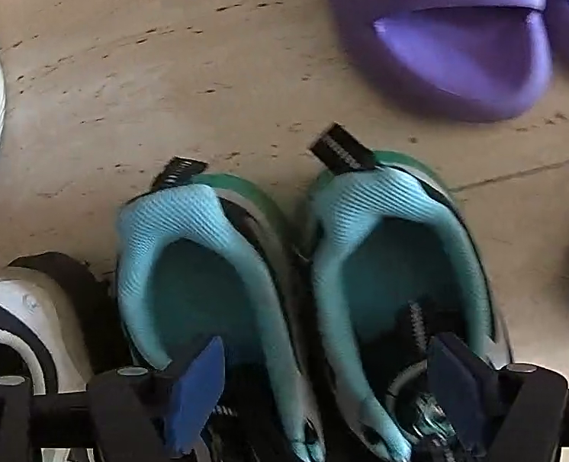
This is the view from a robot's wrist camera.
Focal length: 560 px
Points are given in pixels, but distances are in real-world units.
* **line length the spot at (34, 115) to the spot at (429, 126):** 0.231 m
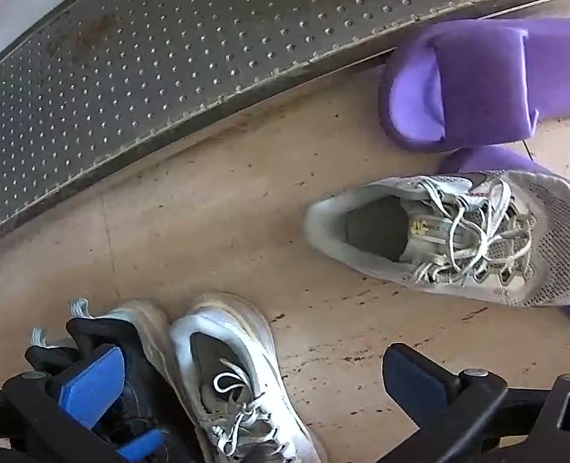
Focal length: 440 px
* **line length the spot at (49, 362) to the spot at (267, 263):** 0.235 m
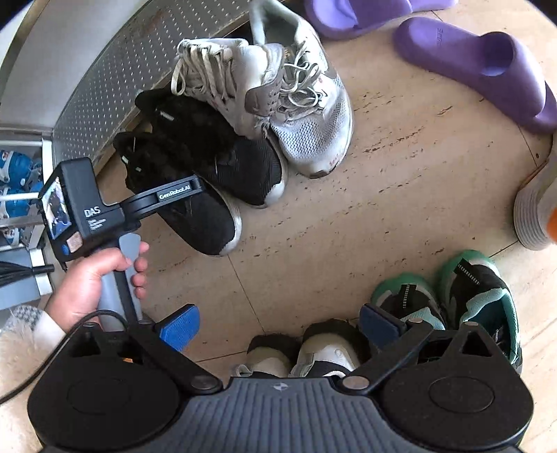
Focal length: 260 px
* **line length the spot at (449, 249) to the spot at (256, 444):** 0.335 m
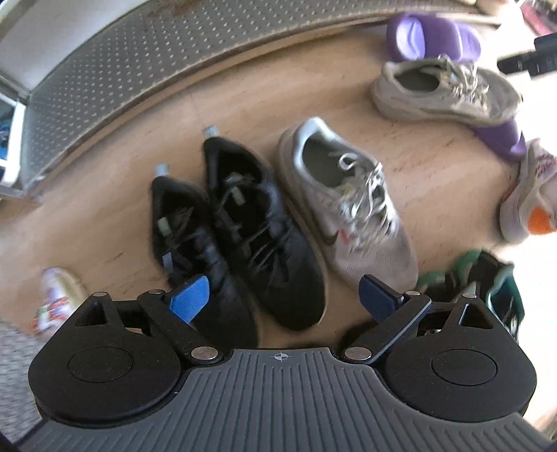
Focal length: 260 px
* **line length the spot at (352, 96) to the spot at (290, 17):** 0.171 m
